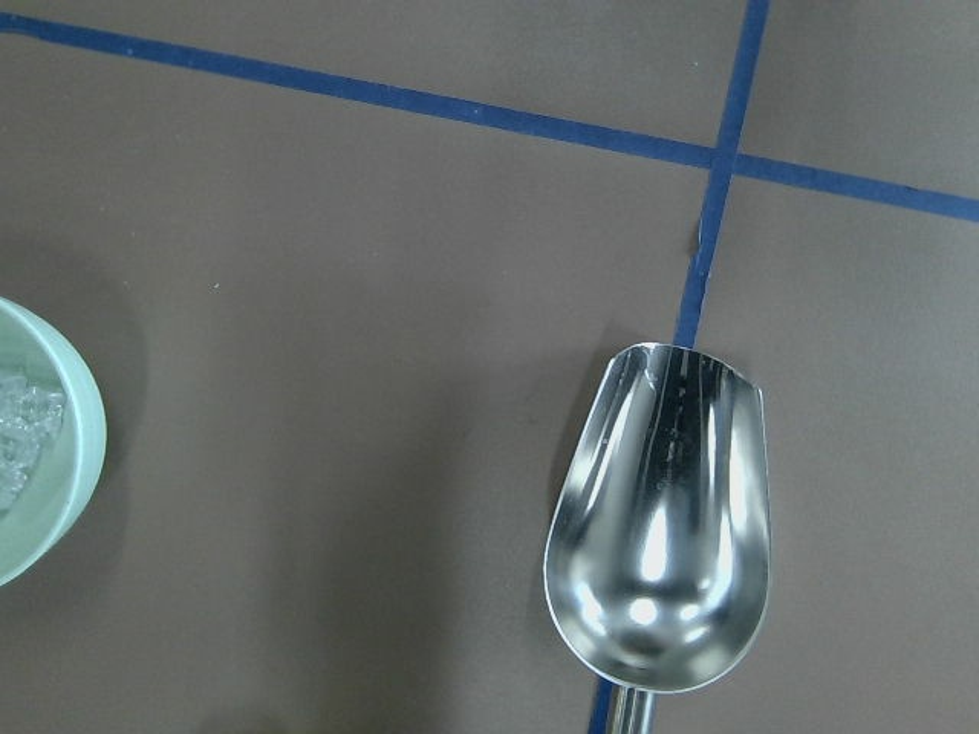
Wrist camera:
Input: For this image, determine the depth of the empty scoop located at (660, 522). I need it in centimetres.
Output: ~31.5 centimetres
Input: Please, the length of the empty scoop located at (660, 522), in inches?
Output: ~5.9 inches
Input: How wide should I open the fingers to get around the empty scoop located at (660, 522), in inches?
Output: ~3.8 inches
